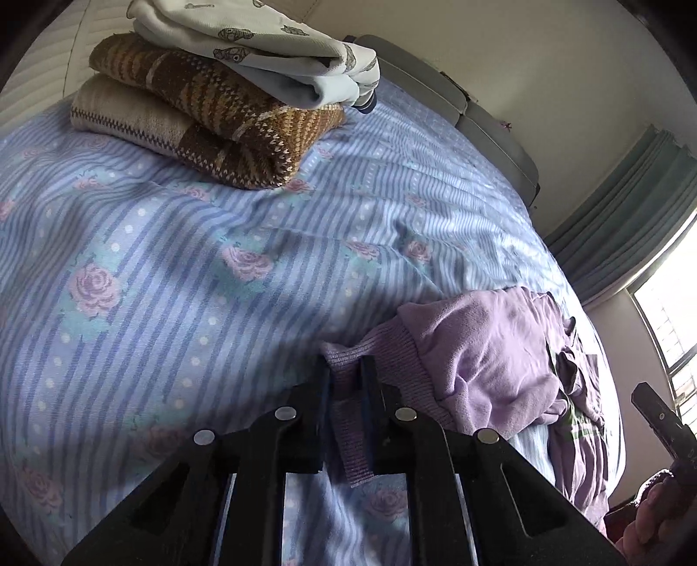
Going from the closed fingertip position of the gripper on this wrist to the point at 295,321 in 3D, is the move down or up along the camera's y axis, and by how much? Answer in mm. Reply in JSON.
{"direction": "up", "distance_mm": 24}

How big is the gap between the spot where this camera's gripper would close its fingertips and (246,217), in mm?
94

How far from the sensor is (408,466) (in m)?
0.062

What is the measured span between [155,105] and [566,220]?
3.001 metres

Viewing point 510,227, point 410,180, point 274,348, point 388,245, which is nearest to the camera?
point 274,348

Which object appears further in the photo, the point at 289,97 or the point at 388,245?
the point at 388,245

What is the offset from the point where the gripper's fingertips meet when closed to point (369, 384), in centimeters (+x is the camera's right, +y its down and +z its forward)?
(0.9, -0.3, -3.7)

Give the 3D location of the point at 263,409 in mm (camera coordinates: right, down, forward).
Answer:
(-30, 42, 90)

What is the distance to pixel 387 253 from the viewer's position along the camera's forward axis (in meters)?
0.159

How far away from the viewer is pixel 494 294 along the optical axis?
0.527 feet

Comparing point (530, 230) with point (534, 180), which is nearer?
point (530, 230)

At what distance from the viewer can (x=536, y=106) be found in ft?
4.495

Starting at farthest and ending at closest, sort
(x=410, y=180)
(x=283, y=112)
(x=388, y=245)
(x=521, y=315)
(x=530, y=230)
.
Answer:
(x=530, y=230) > (x=410, y=180) > (x=521, y=315) > (x=388, y=245) > (x=283, y=112)

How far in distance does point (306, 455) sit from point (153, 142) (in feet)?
0.596

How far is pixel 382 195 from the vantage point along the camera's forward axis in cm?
21.9

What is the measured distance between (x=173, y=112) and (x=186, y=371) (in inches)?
5.90

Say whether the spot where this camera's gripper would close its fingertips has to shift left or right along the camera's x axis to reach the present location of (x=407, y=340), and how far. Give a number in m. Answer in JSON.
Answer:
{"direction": "right", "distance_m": 0.029}

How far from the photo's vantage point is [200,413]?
77 mm

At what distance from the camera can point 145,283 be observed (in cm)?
7.9

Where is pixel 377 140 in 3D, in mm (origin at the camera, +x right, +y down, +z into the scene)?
(42, -199, 302)

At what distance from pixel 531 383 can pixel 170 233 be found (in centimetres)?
25.5

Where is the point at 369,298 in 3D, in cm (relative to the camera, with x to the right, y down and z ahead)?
(1.2, 0.1, 12.9)

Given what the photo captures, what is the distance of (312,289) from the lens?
0.116 metres

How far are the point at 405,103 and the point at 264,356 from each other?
4.780 ft

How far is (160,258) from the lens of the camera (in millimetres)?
86

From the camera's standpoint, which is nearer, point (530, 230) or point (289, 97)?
point (289, 97)

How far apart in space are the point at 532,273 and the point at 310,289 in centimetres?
43.2
